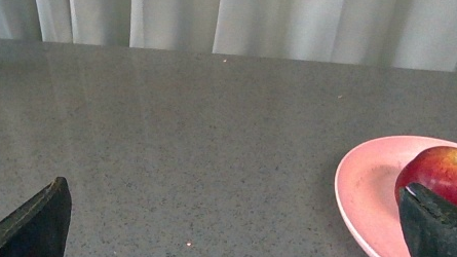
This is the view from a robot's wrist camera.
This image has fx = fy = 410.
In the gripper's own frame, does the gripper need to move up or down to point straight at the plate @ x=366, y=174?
down
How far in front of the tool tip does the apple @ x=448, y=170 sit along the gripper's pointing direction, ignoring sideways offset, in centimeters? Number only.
21.5
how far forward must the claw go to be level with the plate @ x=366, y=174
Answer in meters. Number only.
0.282
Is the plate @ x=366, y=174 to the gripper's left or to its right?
right
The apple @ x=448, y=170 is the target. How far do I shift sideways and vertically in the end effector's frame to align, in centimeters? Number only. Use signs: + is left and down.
(-22.3, 16.4)
